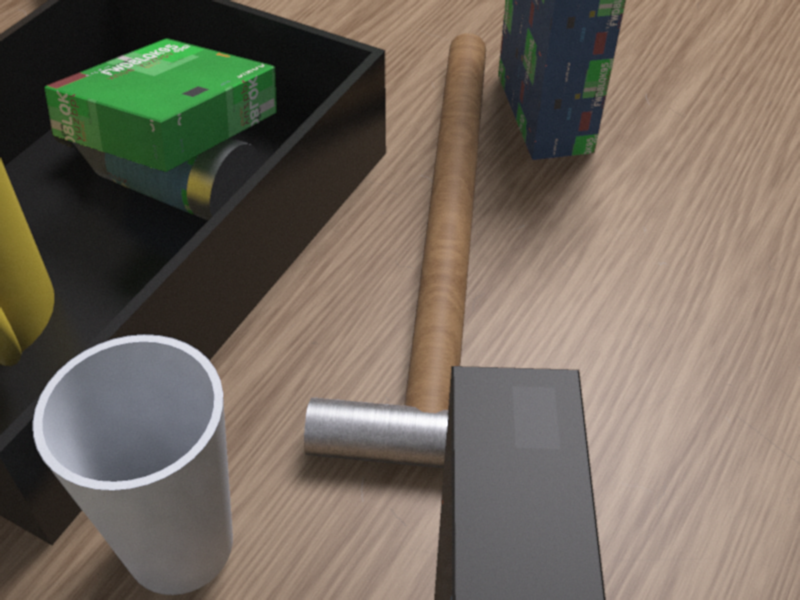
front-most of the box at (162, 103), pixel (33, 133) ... The box at (162, 103).
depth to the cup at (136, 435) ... 388 mm.
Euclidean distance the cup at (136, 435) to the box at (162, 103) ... 175 mm.
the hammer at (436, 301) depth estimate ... 473 mm.
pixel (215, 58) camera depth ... 526 mm.
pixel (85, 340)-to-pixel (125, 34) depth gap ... 139 mm.
